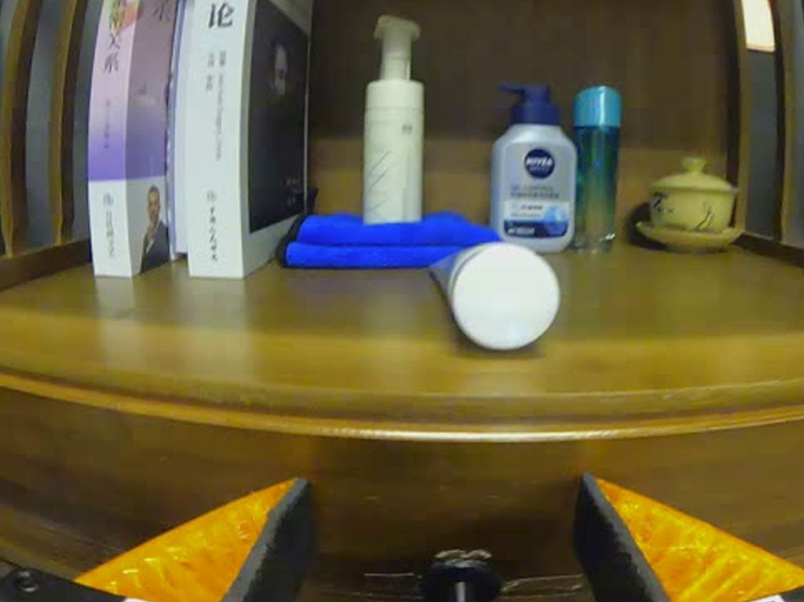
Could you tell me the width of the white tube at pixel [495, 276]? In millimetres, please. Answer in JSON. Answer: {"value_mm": 37}
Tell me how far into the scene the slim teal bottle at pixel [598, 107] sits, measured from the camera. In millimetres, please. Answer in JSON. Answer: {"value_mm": 373}
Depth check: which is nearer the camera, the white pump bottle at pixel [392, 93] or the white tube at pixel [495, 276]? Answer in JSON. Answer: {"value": "white tube"}
